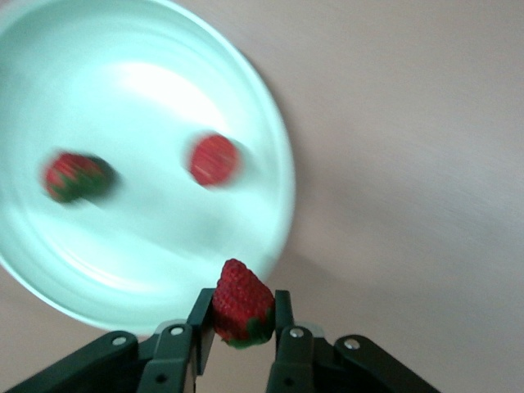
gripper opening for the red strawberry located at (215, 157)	2.8 centimeters
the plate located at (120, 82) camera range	18.7 centimeters
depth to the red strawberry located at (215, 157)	17.1 centimeters
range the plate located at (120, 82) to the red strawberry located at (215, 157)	7.7 centimeters
